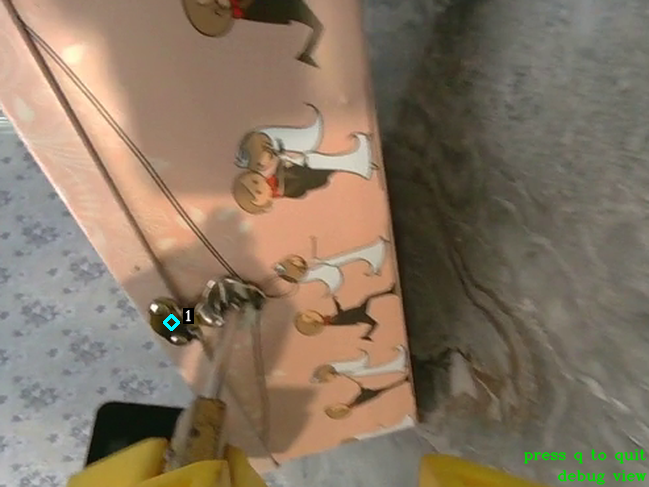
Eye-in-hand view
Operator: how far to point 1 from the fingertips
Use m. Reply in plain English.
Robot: Right now, point 1 is 0.093 metres from the gripper tips.
